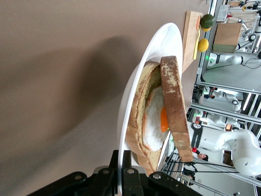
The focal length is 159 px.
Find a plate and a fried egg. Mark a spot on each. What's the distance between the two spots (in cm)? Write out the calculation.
Plate: at (136, 77), depth ≈ 13.0 cm
Fried egg: at (157, 122), depth ≈ 18.6 cm
Difference across the image ≈ 5.2 cm
Depth difference = 18.6 − 13.0 = 5.6 cm
Distance = √(difference across the image² + depth difference²) = √(5.2² + 5.6²) = 7.6 cm
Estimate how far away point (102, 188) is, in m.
0.091
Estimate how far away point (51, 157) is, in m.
0.179
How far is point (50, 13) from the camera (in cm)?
14.1
